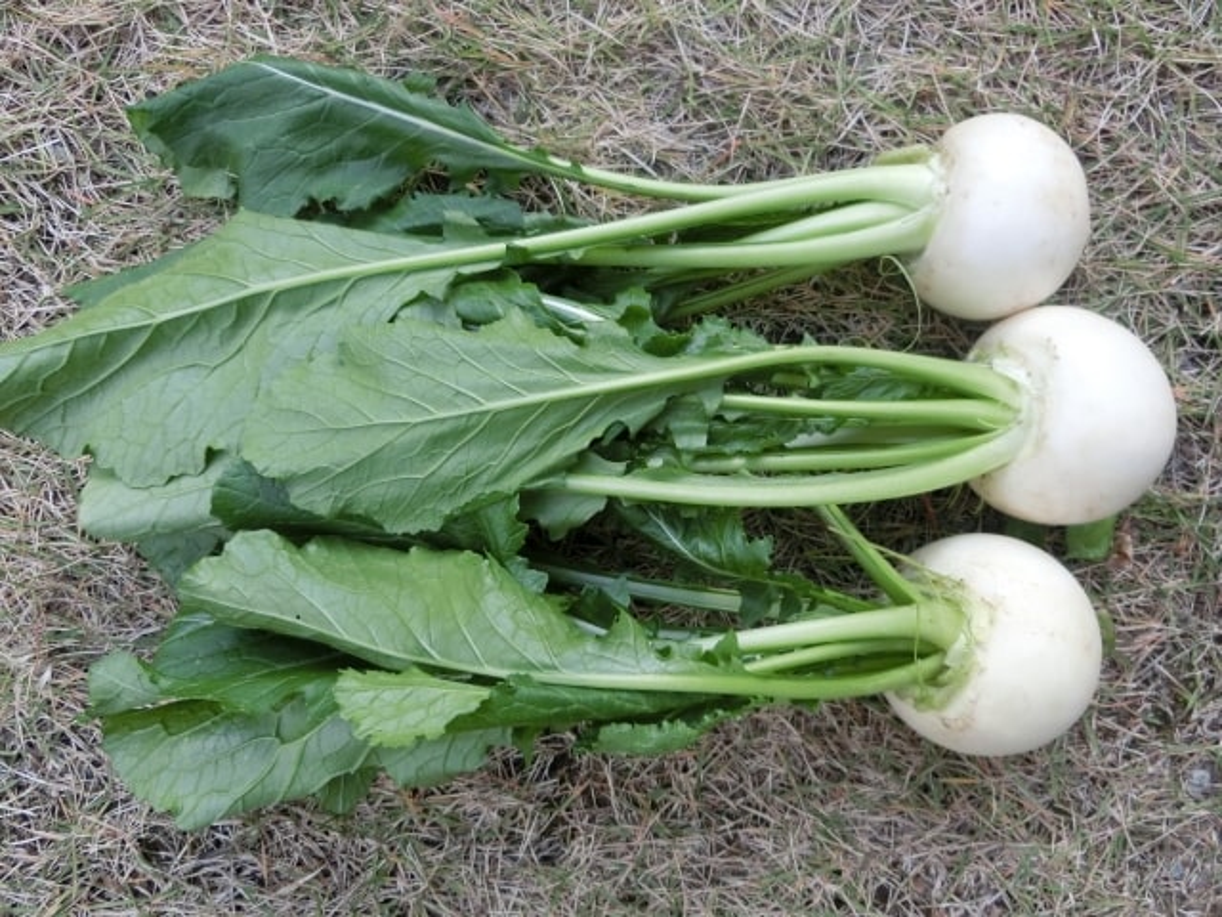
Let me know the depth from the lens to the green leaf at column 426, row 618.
about 549 millimeters
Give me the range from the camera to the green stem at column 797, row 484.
about 581 millimeters
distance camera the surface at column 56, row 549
about 664 millimeters
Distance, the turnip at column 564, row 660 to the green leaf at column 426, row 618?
about 49 millimeters
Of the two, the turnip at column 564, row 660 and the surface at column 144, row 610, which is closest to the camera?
the turnip at column 564, row 660
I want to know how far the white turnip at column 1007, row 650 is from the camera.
about 594 millimeters
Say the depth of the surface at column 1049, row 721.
about 602 millimeters
